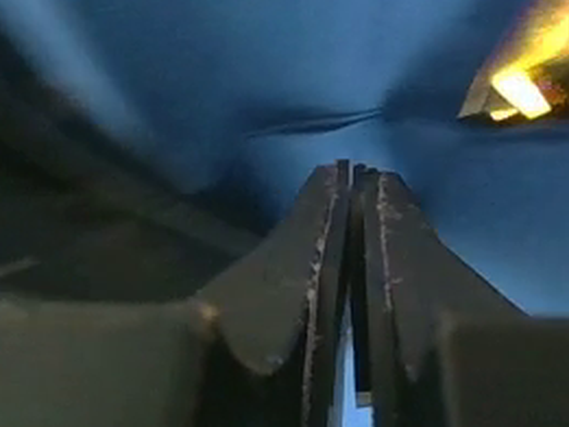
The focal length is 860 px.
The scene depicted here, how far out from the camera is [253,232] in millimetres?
191

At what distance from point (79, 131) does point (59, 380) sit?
11.4 centimetres

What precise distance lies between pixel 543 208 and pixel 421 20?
38 mm

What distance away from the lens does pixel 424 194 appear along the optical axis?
0.152 metres

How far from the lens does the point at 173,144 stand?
0.195 m

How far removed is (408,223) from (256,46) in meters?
0.067

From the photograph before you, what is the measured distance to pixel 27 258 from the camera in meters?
0.125

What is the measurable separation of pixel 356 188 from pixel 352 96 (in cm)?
3.0

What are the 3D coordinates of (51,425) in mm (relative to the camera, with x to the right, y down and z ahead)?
(-9, 8, 35)

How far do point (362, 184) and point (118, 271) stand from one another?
41 millimetres

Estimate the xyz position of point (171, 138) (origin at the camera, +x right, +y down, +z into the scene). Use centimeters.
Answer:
(-2.5, -1.7, 19.4)

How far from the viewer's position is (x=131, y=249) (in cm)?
14.5

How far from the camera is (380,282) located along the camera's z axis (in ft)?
0.316

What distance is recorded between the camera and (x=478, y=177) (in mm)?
144

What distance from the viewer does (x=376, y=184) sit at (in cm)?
13.6

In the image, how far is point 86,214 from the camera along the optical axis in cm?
13.9

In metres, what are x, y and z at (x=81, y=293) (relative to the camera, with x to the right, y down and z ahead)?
(-0.030, 0.011, 0.133)
